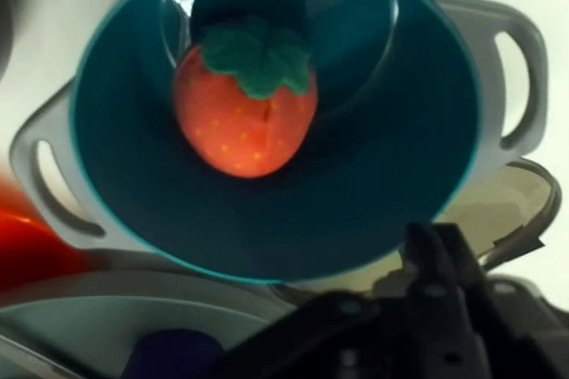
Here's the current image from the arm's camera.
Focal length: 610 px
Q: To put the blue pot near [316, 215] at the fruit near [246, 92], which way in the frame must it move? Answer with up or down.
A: up
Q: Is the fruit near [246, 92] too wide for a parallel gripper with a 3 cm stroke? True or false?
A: true
